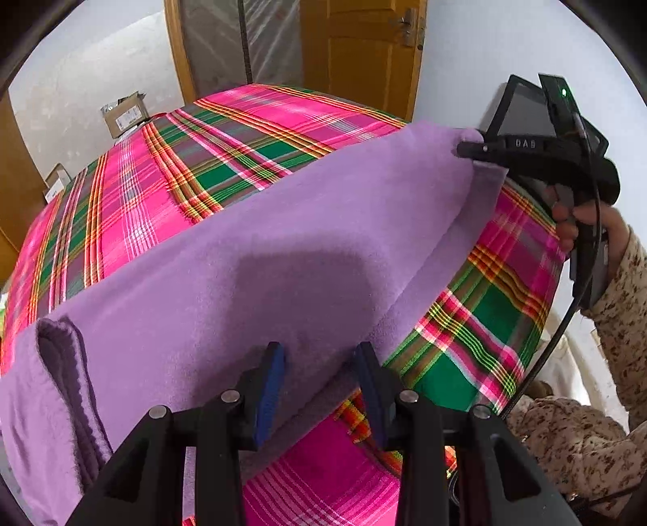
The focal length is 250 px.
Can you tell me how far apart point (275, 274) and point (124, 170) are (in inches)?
14.40

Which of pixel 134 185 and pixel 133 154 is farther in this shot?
pixel 133 154

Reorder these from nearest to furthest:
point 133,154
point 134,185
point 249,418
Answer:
1. point 249,418
2. point 134,185
3. point 133,154

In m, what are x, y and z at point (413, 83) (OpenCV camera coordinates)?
(0.357, -0.772, 0.675)

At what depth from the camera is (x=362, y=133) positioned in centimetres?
27.4

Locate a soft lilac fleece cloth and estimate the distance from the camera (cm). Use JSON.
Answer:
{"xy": [251, 259], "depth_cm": 14.8}

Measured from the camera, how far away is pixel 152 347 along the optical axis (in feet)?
0.40

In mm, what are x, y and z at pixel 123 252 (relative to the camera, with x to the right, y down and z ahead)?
(-185, -30, 177)

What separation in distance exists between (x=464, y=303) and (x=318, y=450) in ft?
0.42

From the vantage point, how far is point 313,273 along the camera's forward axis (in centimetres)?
14.4

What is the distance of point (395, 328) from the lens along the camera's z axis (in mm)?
134

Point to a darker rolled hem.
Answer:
[65, 364]

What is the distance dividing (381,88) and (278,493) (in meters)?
1.25

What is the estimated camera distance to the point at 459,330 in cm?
13.5

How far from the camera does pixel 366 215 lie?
0.17 meters

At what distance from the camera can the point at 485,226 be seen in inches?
7.27

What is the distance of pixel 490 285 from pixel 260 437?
17.5cm

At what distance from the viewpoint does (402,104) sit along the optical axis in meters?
0.78
